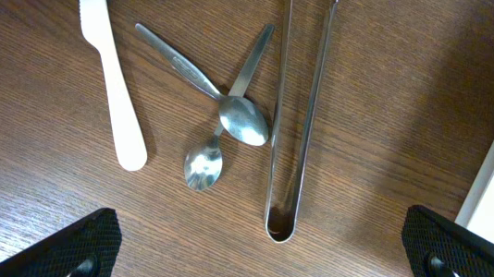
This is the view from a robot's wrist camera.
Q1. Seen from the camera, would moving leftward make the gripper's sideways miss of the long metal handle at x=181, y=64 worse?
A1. No

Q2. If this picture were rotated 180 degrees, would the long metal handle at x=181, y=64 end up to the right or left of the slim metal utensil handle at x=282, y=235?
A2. Right

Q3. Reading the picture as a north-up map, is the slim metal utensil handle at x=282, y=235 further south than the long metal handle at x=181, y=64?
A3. Yes

